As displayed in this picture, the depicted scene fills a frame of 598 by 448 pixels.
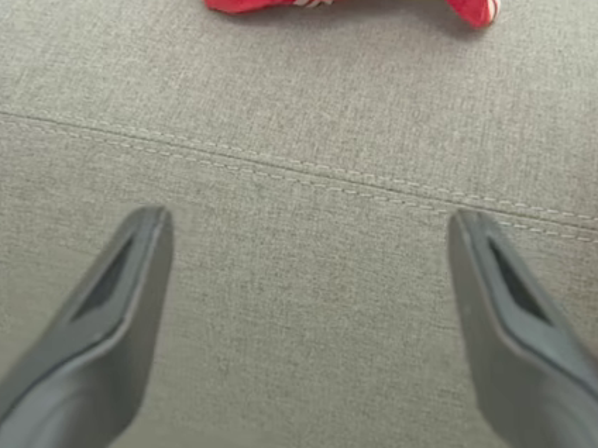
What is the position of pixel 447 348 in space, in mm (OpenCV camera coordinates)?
(60, 50, 282)

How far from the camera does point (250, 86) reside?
0.305m

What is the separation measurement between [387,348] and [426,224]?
0.055 metres

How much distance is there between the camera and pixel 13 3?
0.350 m

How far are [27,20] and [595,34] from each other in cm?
27.8

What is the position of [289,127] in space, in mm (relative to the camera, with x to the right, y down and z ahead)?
(-3, -41, 293)

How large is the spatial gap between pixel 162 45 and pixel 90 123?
5.2cm

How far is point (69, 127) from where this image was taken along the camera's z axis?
12.00 inches

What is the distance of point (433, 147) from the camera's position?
28.4cm

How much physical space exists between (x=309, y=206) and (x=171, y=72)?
93mm

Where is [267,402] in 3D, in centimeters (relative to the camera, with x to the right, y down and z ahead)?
(-1.4, 8.2, 32.0)

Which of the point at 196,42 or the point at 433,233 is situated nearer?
the point at 433,233

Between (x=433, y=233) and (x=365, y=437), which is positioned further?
(x=365, y=437)

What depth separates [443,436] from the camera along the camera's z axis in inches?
11.93

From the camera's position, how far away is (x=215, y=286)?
29.6cm

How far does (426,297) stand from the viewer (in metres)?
0.277

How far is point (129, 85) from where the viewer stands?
1.018ft

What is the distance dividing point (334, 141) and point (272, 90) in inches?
1.53

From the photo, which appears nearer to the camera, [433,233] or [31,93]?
[433,233]

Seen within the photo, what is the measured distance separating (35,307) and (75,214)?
58 millimetres

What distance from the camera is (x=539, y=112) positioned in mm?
289
